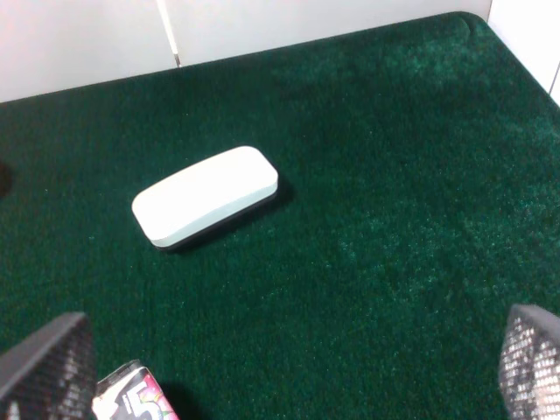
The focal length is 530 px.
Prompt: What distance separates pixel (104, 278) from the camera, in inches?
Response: 18.2 in

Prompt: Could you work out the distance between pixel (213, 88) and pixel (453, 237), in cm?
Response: 32.6 cm

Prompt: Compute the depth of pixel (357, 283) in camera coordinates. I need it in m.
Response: 0.437 m

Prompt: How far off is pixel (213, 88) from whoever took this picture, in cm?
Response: 62.4 cm

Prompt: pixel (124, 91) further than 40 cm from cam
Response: Yes

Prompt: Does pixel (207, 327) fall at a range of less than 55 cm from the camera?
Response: Yes

